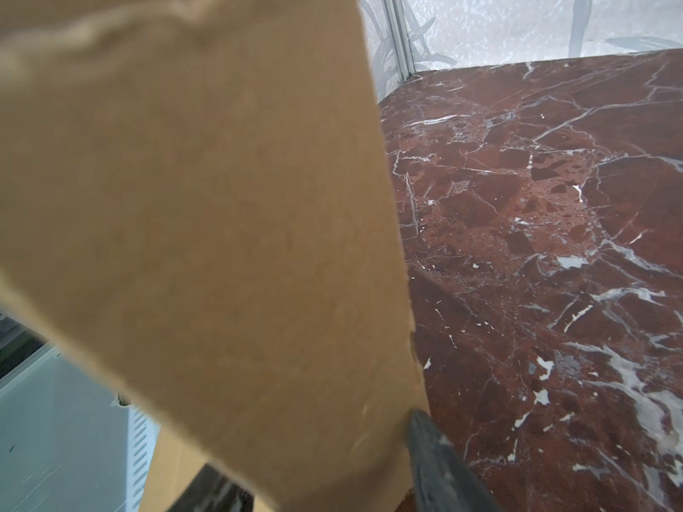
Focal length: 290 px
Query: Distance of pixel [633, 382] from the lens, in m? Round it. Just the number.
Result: 0.20
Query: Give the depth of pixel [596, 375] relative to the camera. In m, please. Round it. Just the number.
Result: 0.21
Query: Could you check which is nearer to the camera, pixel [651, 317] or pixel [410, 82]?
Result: pixel [651, 317]
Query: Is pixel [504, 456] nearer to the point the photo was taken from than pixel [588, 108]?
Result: yep
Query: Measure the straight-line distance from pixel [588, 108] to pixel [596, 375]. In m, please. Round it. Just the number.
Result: 0.35
